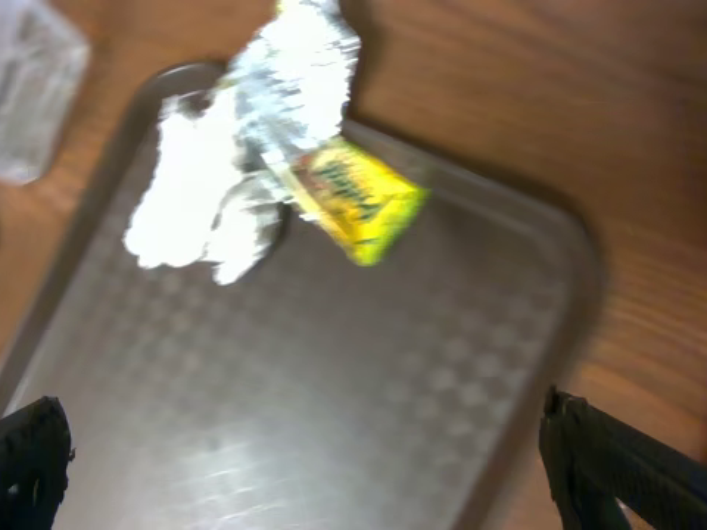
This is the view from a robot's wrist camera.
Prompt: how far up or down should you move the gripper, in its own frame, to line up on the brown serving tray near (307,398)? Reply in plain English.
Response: For the arm to point straight at the brown serving tray near (307,398), its up/down shift in the gripper's own frame is 115 millimetres down.

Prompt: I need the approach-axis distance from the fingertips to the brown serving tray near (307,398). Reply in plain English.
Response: To be level with the brown serving tray near (307,398), the gripper must still advance 147 millimetres.

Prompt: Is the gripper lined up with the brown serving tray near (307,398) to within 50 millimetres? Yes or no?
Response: No.

